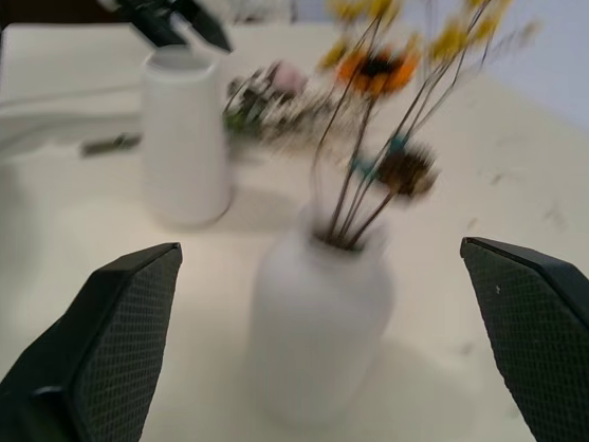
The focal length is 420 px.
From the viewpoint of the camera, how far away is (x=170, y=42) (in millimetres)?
374

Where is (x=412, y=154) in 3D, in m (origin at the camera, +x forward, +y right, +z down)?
(0.175, 0.050, -0.028)

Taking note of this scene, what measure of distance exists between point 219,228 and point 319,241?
0.190 meters

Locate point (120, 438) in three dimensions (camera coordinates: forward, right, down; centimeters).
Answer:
(6.8, -2.8, 3.5)

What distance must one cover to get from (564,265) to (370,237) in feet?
0.449

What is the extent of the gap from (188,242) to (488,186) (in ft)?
1.132

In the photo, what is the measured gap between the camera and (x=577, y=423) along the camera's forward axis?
0.210ft

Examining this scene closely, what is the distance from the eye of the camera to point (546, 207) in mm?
469

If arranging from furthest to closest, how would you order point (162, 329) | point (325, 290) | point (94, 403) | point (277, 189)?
point (277, 189)
point (325, 290)
point (162, 329)
point (94, 403)

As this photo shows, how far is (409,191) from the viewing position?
17.3 centimetres

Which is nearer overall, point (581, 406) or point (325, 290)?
point (581, 406)

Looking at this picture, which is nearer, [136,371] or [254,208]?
[136,371]

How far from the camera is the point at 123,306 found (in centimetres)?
6.9

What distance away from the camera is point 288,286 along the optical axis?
203 millimetres

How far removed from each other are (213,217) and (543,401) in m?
0.323

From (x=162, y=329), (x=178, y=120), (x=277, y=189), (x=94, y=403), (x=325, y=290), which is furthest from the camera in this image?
(x=277, y=189)

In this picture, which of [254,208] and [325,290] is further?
[254,208]

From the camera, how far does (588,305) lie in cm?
6.6

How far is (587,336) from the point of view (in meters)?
0.062

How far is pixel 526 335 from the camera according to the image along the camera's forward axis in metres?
0.077

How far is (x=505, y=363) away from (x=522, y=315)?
0.041 feet

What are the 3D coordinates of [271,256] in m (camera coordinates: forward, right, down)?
(0.217, -0.012, 0.018)

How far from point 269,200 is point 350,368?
223mm
